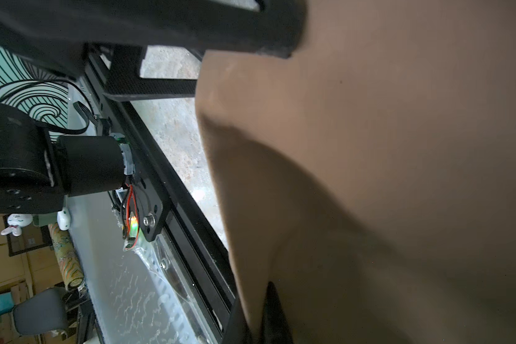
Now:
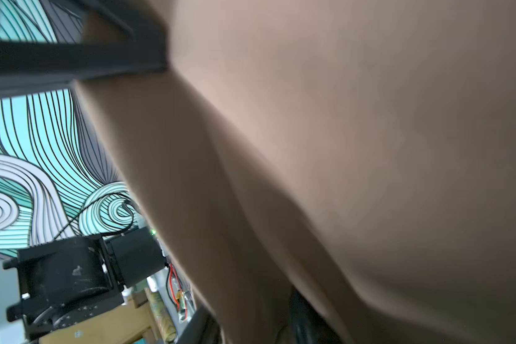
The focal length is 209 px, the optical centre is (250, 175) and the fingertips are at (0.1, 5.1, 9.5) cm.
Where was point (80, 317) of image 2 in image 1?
[2, 206]
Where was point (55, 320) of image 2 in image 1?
out of view
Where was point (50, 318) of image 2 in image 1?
out of view
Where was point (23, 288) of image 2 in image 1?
out of view
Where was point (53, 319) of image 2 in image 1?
out of view
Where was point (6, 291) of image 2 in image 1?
out of view
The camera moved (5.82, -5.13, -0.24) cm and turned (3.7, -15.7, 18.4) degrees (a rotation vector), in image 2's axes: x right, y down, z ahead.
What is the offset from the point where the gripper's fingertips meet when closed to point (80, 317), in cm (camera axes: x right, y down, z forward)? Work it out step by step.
In image 1: (2, 206)
Lens distortion: small, but non-square pixels can throw off triangulation
Depth by eye: about 22.9 cm
Right of the camera: about -18.7 cm
Down from the camera: about 14.6 cm
From the fingertips = (right, down, depth) - fingertips = (-18.7, 14.6, 22.9) - (0.1, 5.1, 9.5) = (-18.8, 9.5, 13.4) cm
Between the fingers? no
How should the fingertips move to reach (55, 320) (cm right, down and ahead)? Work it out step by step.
In image 1: out of view, so can't triangulate
Depth by eye: about 21.1 cm
Right of the camera: about -19.8 cm
Down from the camera: about 13.7 cm
From the fingertips = (right, down, depth) - fingertips = (-19.8, 13.7, 21.1) - (0.1, 5.1, 9.5) = (-19.9, 8.6, 11.6) cm
Between the fingers? no
